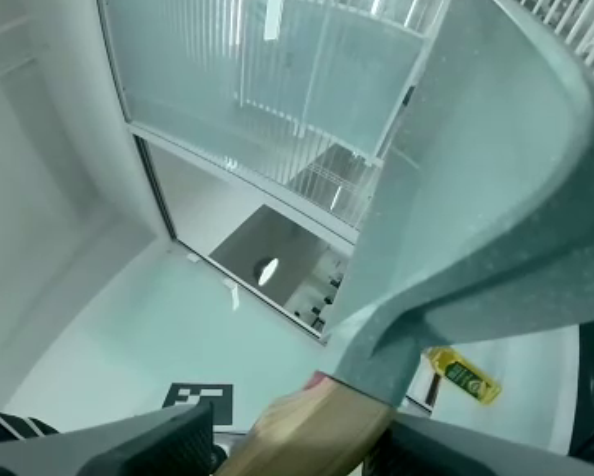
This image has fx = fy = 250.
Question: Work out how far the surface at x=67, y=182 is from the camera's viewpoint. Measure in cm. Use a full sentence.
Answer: Seen from the camera, the surface at x=67, y=182 lies at a depth of 162.0 centimetres.

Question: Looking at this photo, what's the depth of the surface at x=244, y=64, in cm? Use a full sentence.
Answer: The camera is separated from the surface at x=244, y=64 by 61.9 centimetres.

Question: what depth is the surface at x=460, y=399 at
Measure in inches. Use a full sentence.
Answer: The surface at x=460, y=399 has a depth from the camera of 15.7 inches.

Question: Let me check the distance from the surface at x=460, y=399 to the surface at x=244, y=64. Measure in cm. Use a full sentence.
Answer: The surface at x=460, y=399 and the surface at x=244, y=64 are 96.0 centimetres apart.

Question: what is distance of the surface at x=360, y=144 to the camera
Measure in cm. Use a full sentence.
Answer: In this image, the depth of the surface at x=360, y=144 is roughly 61.7 centimetres.

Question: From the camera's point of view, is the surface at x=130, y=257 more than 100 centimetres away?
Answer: Yes.

